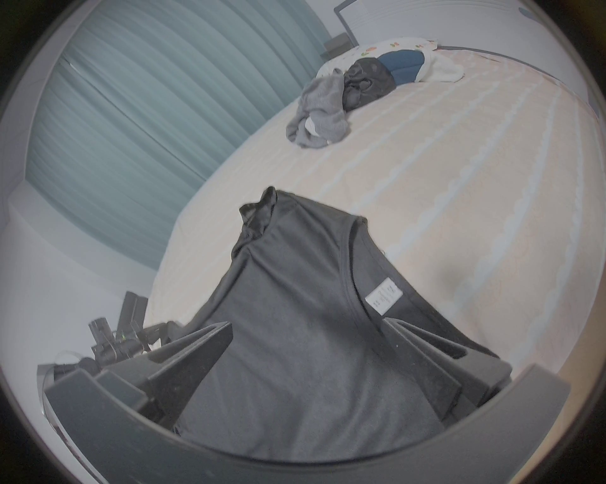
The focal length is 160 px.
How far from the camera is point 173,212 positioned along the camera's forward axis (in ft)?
4.839

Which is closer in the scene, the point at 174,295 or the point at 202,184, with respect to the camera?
the point at 174,295

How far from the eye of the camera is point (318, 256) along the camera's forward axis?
0.199 m

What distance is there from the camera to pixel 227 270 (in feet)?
0.973

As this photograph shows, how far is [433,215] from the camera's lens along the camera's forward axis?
5.69 inches

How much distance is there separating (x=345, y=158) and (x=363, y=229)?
15.9 centimetres

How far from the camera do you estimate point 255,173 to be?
479 mm

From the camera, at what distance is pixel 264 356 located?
0.175m

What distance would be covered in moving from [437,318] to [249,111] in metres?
1.606

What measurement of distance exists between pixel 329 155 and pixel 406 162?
5.95 inches

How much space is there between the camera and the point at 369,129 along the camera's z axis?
10.66 inches

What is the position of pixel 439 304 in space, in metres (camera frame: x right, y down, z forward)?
(0.116, 0.052, 0.110)

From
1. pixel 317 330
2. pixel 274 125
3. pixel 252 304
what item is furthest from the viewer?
pixel 274 125

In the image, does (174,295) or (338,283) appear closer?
(338,283)

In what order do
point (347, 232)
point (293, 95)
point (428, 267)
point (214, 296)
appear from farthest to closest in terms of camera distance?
point (293, 95)
point (214, 296)
point (347, 232)
point (428, 267)

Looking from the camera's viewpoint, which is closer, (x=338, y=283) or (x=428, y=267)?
(x=428, y=267)

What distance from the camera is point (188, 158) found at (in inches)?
46.59

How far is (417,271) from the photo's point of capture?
5.25 inches

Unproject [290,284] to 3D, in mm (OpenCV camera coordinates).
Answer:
(-15, 52, 203)

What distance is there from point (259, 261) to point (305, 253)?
0.284 ft

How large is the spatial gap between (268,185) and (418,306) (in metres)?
0.375

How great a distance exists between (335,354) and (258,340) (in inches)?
4.17

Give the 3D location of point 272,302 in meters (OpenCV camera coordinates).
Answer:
(-0.040, 0.078, 0.207)
